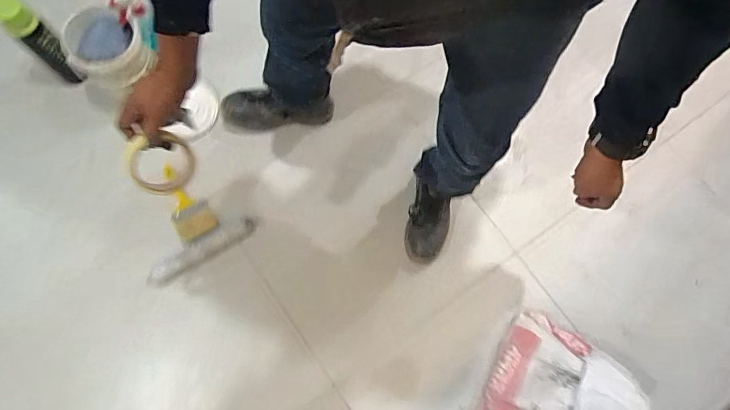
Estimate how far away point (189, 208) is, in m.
1.15
